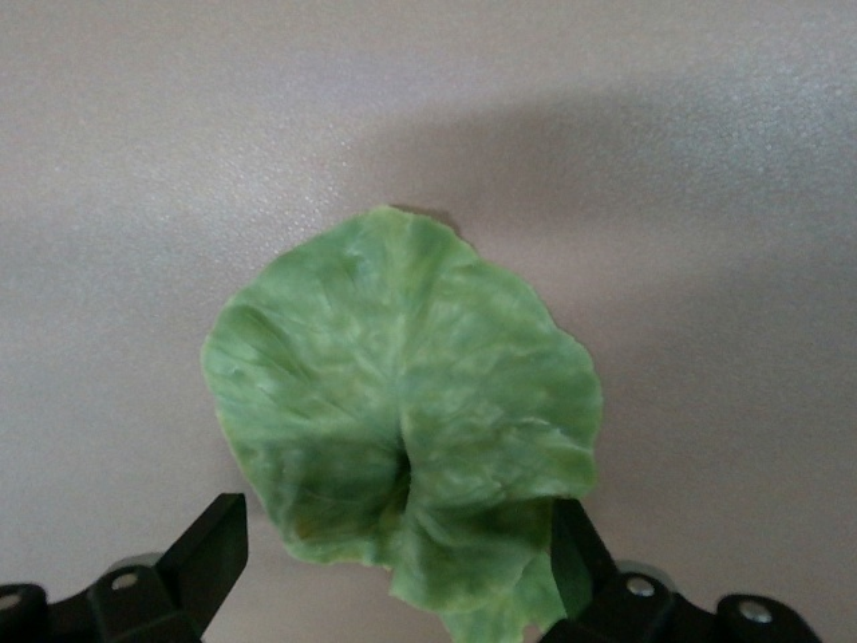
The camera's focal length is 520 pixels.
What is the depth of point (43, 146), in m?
0.140
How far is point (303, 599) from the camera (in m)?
0.173
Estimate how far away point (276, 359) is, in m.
0.147
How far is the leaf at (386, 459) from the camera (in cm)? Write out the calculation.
Physical span ≈ 10.3 cm
Edge pixels: (274, 524), (583, 347)
Span in the image = sqrt((583 - 274)^2 + (524 - 347)^2) = 356 px
Depth = focal length * physical span / span in the image = 520 * 10.3 / 356 = 15.0 cm
